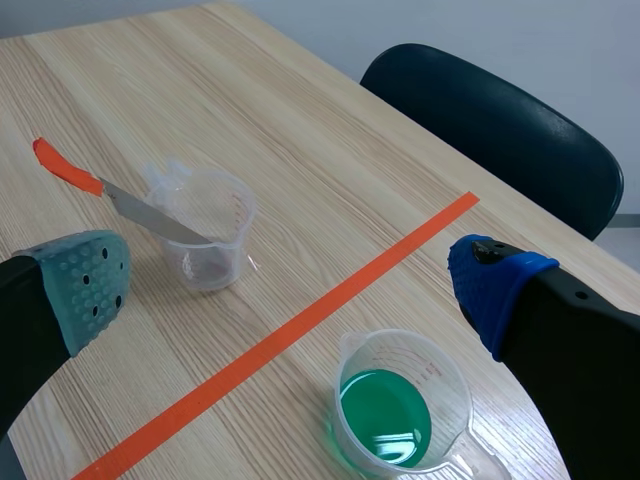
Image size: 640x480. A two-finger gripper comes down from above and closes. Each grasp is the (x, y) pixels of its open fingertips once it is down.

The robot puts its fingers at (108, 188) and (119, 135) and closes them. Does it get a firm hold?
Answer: No

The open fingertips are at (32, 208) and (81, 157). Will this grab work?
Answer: Yes

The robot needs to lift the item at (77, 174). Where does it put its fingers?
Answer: [[68, 202], [80, 163]]

